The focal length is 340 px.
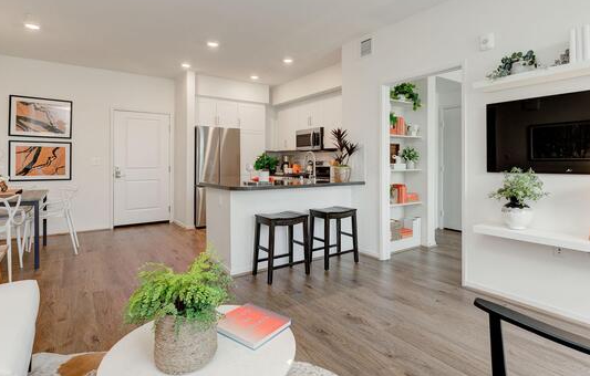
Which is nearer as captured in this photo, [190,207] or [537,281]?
[537,281]

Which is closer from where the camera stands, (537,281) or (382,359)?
(382,359)

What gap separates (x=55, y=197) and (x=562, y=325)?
6583 millimetres

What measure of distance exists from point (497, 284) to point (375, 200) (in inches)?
61.7

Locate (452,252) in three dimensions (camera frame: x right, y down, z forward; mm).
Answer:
(2051, 842, 4429)

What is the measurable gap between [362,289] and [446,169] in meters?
3.78

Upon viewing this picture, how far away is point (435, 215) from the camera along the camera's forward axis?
5411 millimetres

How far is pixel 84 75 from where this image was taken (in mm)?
5553

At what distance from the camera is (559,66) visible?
7.84ft

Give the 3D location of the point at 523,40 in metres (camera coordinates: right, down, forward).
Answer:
(1.85, -1.20, 2.73)

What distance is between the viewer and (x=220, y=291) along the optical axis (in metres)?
1.24

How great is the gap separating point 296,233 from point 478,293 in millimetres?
1949

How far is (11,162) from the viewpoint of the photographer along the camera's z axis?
5.09 metres

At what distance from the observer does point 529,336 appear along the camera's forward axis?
88.7 inches

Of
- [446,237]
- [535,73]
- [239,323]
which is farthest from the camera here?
[446,237]

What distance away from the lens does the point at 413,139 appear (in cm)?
485

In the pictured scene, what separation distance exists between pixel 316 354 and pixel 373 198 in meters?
2.43

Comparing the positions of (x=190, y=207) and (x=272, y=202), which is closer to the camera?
(x=272, y=202)

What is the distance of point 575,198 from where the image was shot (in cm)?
252

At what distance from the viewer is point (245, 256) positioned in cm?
365

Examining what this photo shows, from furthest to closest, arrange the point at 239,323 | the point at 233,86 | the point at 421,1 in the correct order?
the point at 233,86 → the point at 421,1 → the point at 239,323

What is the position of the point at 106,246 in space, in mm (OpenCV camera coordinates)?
(-2628, 808, 4749)

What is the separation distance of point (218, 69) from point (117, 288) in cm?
385
